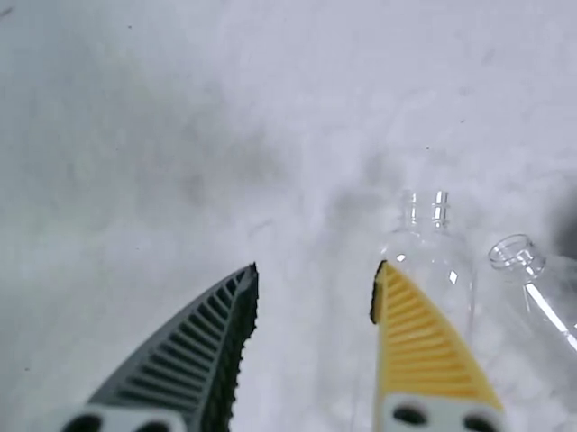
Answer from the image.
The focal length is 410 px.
**Depth-wise, the surface at (0, 257) or the surface at (538, 162): which comes first?
A: the surface at (0, 257) B: the surface at (538, 162)**
A: the surface at (0, 257)

**What's the distance from my viewpoint to the surface at (355, 105)?
A: 1.9 in B: 3.7 in C: 7.1 in**
C: 7.1 in

**Identify the one closer to the camera: the surface at (224, 74) or the surface at (503, 27).
A: the surface at (503, 27) B: the surface at (224, 74)**
B: the surface at (224, 74)

**Please report the distance between the lens and the surface at (329, 127).
A: 12.8 in B: 43.3 in C: 7.0 in D: 23.6 in**
C: 7.0 in

**How far back from the lens is the surface at (307, 84)?
A: 29.5 in B: 14.4 in C: 7.0 in D: 3.4 in**
C: 7.0 in

